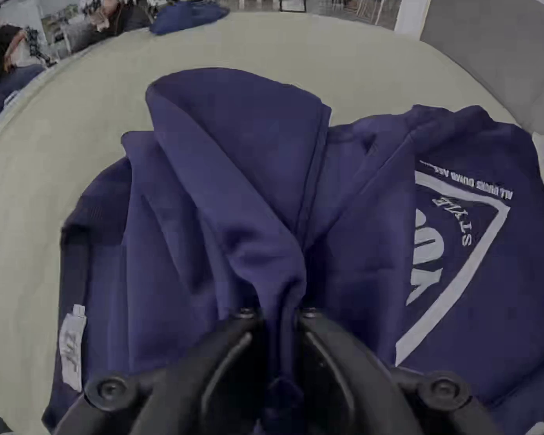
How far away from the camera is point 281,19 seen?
509mm

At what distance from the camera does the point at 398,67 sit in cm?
32.7

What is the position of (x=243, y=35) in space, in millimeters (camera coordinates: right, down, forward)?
(-68, -405, 385)

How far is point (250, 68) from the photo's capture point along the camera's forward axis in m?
0.274

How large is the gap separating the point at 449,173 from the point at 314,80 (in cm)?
20.4

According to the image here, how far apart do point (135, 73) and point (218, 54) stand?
0.501 ft

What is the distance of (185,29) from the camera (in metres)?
0.452

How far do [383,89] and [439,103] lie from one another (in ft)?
0.367

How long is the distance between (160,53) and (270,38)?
9.08 inches

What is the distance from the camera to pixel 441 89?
0.300 metres

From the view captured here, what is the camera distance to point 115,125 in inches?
8.25

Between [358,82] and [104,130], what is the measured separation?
1.126 ft

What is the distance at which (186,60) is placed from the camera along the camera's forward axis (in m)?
0.302

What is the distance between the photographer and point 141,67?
0.304 meters

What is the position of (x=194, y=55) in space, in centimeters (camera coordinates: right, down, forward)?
(-14.1, -28.6, 31.4)

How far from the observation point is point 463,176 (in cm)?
15.7

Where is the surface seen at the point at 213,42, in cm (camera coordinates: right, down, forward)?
(-12.5, -36.2, 35.9)
